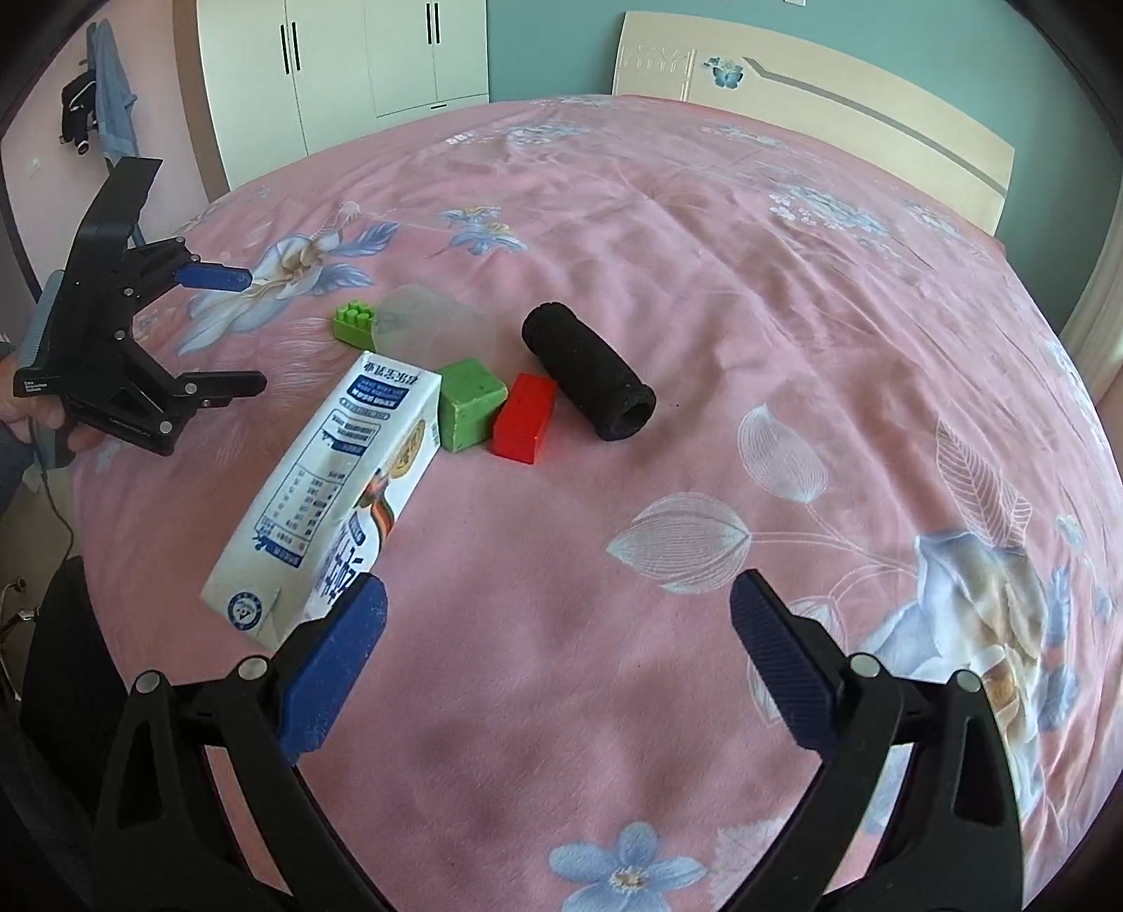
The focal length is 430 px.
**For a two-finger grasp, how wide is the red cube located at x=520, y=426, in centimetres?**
It's about 2.2 centimetres across.

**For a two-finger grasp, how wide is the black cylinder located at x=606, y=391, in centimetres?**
It's about 3.1 centimetres across.

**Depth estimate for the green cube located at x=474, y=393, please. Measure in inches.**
Roughly 7.4 inches.

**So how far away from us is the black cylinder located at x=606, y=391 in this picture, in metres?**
Roughly 0.188 metres.

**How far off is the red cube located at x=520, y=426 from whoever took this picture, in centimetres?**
It's roughly 18.9 centimetres from the lens.

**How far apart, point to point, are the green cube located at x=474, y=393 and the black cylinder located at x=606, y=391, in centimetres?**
That's roughly 5.8 centimetres.

